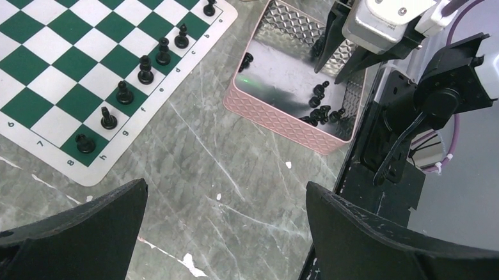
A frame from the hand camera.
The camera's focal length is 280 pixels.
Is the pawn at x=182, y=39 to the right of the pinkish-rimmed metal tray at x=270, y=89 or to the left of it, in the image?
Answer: left
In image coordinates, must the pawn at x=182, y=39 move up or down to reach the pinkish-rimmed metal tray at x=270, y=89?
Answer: down
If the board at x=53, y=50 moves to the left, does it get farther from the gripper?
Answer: yes
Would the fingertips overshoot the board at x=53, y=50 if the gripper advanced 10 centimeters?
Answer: no
